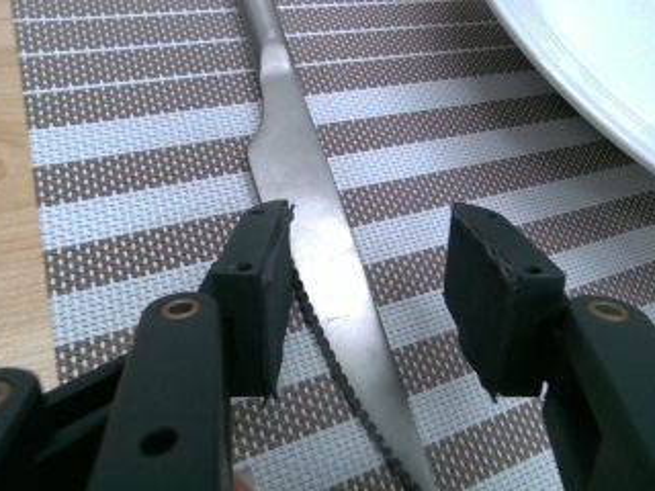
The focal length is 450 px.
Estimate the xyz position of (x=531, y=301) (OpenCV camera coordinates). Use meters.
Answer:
(0.033, 0.009, 0.070)

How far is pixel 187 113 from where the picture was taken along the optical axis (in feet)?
0.409

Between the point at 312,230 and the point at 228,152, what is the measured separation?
1.27 inches

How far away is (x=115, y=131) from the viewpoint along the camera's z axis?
0.388 feet

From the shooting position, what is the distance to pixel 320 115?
0.133m

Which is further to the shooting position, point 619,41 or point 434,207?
point 619,41

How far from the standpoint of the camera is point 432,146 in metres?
0.137

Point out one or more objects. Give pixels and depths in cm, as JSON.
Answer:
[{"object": "striped placemat", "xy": [113, 154], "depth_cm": 11.6}, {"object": "table knife", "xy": [318, 236], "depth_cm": 11.6}]

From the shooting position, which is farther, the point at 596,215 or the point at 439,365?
the point at 596,215

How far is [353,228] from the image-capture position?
120mm

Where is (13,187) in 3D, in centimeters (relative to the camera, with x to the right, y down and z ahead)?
(-7.5, -1.4, 10.8)

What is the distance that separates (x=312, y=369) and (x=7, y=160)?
0.294 ft

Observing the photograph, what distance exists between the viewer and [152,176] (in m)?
0.115

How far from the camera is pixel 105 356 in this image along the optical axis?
0.097 metres

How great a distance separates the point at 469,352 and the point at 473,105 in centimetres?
9.3

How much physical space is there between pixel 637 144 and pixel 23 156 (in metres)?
0.149

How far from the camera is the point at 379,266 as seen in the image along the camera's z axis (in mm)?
117

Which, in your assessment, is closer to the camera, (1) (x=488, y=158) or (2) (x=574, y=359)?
(2) (x=574, y=359)
